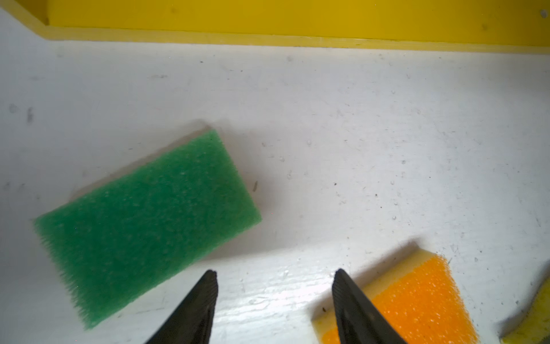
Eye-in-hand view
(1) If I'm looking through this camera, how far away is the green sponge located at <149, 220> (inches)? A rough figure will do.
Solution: ~5 in.
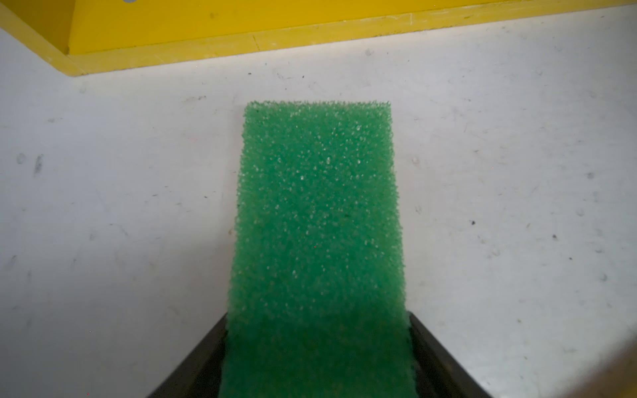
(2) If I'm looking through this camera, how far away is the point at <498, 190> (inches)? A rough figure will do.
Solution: ~5 in.
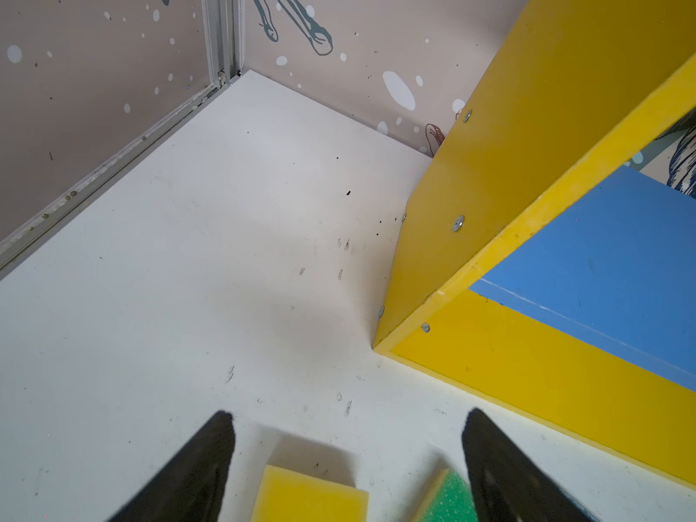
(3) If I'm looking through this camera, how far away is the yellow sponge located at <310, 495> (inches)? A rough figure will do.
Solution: ~7 in.
